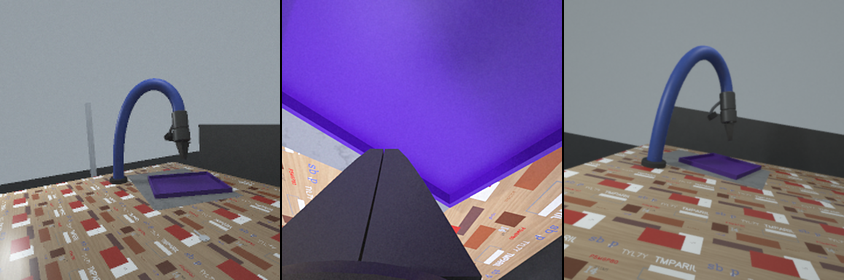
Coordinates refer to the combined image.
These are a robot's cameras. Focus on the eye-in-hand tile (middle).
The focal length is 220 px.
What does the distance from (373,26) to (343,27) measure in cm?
2.7

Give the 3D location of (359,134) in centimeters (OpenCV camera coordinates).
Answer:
(-7.7, -0.7, 26.1)

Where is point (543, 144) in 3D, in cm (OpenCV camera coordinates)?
(12.4, 0.5, 23.5)

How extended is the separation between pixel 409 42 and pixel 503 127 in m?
0.129

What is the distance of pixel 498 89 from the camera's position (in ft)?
0.688

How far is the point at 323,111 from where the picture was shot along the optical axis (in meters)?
0.244

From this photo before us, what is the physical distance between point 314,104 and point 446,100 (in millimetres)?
148

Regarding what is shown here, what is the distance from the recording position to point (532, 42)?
0.597 feet

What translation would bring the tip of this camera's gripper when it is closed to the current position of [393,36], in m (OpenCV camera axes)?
(-0.005, -0.100, 0.071)

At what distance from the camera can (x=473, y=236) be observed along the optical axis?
389 mm

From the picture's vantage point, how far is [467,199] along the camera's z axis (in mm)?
324

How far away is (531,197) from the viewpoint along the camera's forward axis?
0.307 metres

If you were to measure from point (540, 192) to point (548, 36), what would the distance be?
0.655 ft

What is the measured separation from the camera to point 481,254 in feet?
1.397

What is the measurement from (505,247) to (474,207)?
0.126 meters

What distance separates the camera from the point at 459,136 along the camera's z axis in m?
0.248

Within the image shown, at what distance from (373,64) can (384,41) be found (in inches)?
0.95

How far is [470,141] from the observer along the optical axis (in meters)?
0.252

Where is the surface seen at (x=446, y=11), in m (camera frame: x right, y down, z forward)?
(0.019, -0.100, 0.173)
